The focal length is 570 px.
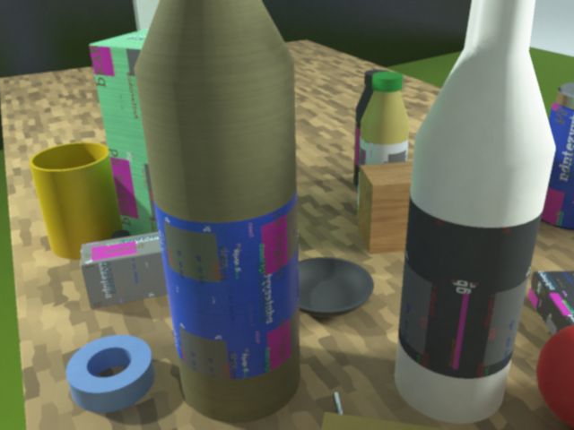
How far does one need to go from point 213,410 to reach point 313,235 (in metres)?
0.262

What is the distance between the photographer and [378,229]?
0.557m

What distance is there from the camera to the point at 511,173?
0.294m

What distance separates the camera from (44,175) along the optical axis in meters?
0.533

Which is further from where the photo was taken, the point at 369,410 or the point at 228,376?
the point at 369,410

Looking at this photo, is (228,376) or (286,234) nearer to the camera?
(286,234)

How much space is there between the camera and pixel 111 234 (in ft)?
1.912

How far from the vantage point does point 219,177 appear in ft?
0.981

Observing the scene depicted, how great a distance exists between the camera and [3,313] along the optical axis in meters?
2.051

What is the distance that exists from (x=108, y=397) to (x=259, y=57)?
0.255 m

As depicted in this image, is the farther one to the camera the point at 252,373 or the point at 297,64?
the point at 297,64

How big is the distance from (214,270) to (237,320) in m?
0.038

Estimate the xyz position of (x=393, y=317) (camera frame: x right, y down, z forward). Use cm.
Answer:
(9.0, 8.7, 48.0)

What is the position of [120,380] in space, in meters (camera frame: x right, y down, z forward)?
(-0.117, 0.116, 0.396)

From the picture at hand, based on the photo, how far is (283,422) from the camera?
38.4 centimetres

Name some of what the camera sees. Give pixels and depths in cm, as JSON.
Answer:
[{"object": "mug", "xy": [76, 195], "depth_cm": 54.3}]

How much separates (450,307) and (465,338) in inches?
0.92

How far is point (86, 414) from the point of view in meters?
0.394
